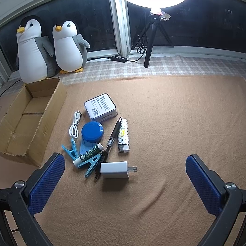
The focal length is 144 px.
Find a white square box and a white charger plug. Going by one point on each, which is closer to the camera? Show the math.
White square box: pixel (101, 105), depth ≈ 35.6 cm
White charger plug: pixel (116, 169), depth ≈ 23.5 cm
Comparison: 23.5 < 35.6
Answer: white charger plug
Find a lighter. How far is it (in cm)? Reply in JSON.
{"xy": [124, 136], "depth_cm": 30.6}
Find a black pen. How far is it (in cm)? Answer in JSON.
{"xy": [111, 140], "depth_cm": 29.7}
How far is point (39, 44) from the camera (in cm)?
44.3
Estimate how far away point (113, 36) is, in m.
0.551
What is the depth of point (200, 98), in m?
0.371
